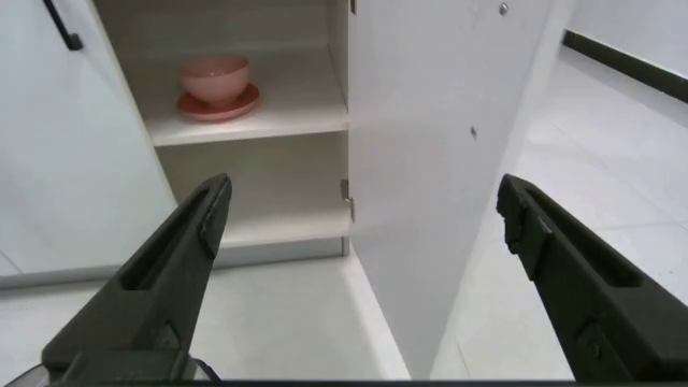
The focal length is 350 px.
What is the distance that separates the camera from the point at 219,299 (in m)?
0.839

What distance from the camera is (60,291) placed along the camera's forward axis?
33.96 inches

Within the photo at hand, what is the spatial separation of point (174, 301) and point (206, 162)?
0.994m

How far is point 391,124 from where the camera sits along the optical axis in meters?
0.470

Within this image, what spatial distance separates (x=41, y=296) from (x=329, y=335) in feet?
2.365

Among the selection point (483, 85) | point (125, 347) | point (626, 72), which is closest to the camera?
point (125, 347)

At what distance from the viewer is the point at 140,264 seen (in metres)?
0.084

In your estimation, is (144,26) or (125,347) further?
(144,26)

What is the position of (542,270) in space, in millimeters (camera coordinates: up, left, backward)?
(-21, -57, -97)

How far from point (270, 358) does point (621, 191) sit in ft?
3.862

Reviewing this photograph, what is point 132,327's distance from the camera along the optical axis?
0.066 m

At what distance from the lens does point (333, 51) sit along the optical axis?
2.698 ft

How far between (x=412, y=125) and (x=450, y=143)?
8.7 cm

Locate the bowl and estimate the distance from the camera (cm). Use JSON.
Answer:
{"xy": [215, 79], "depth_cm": 66.4}

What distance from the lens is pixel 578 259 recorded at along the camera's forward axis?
8.2 centimetres

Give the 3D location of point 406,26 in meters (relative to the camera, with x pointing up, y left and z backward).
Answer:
(0.184, -0.071, -0.375)

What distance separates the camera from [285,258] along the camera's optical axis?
91.5 cm

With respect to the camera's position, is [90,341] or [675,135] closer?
[90,341]
